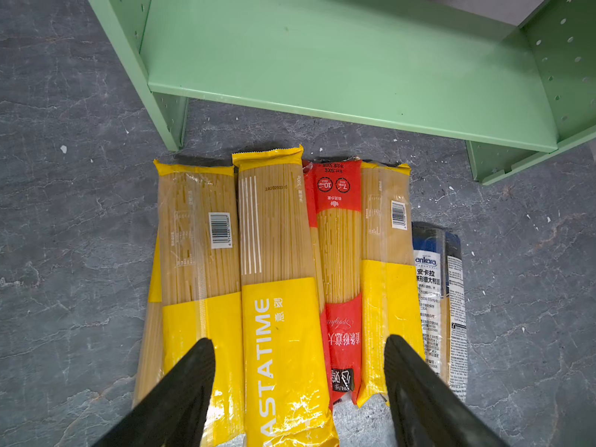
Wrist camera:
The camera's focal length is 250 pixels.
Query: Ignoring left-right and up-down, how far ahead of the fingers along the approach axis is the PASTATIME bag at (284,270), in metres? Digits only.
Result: 0.156
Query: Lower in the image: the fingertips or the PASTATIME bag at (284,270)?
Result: the fingertips
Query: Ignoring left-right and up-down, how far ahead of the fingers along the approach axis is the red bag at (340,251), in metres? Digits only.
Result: 0.200
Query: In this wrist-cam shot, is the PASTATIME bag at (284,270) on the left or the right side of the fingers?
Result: left
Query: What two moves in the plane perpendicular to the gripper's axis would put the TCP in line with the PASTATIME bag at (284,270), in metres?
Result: left 0.017, then down 0.086
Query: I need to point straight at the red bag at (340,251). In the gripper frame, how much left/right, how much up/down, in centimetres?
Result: right 5.1, then down 9.2
